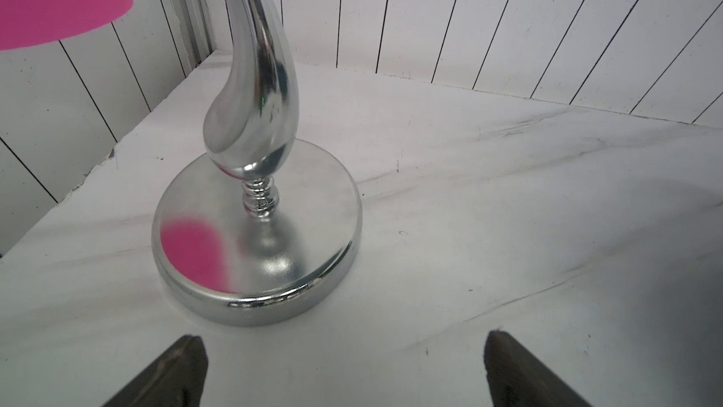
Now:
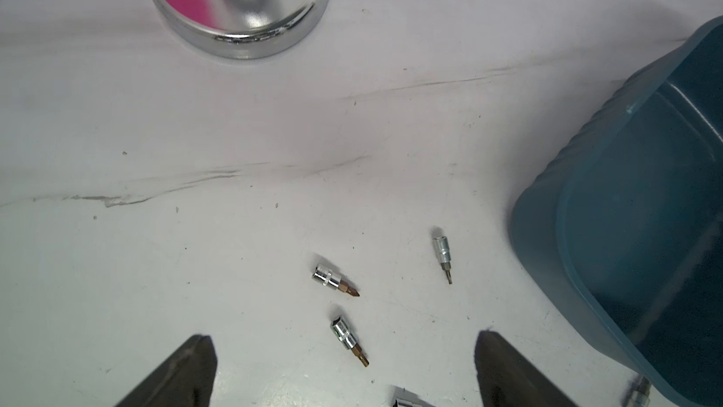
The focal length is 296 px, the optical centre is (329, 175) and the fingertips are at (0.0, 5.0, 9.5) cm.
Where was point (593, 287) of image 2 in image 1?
out of view
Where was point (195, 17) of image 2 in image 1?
[207, 283]
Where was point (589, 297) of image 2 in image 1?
out of view
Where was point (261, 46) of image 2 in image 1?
[288, 305]
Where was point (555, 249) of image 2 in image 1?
out of view
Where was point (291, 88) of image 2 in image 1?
[337, 353]
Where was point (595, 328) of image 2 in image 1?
out of view
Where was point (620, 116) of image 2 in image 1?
out of view
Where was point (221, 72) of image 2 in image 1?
[235, 347]
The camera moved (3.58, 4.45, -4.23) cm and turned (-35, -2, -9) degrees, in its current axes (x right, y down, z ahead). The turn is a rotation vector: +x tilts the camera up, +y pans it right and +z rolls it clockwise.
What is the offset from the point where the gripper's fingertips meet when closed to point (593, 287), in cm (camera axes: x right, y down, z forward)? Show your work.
In image 1: out of view, so can't triangulate
Depth ≈ 23.9 cm
Right of the camera ≈ 21.3 cm
Down from the camera ≈ 8.5 cm
Offset = (right, down, depth) - fingertips = (21.3, 8.5, 23.9) - (0.0, 5.0, 9.5) = (21.3, 3.5, 14.4) cm
Between the fingers? no
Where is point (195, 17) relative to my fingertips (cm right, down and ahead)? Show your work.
In image 1: (207, 283)
Lens distortion: small, but non-square pixels can throw off triangulation
Depth ≈ 21.5 cm
Right of the camera ≈ -9.8 cm
Down from the camera ≈ -10.7 cm
Offset = (right, down, depth) - fingertips = (-9.8, -10.7, 21.5) - (0.0, 5.0, 9.5) = (-9.8, -15.7, 12.0) cm
Between the fingers? no
